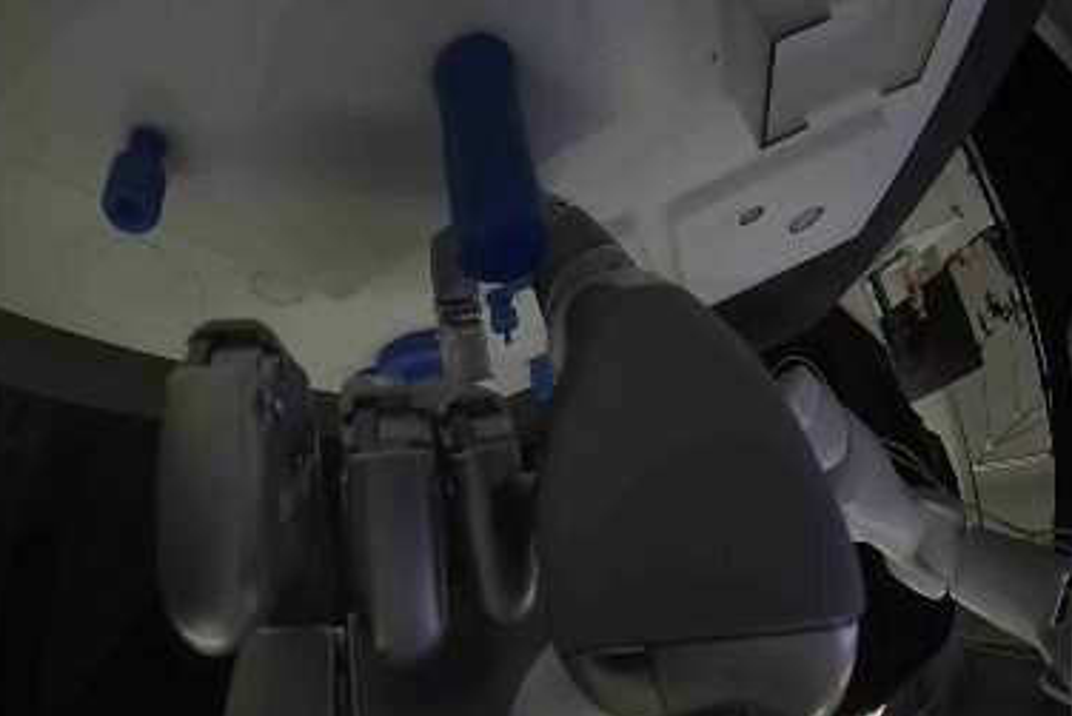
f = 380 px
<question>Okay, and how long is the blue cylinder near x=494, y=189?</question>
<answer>It measures roughly 0.041 m.</answer>
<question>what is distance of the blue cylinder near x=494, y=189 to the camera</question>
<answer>0.058 m or so.</answer>
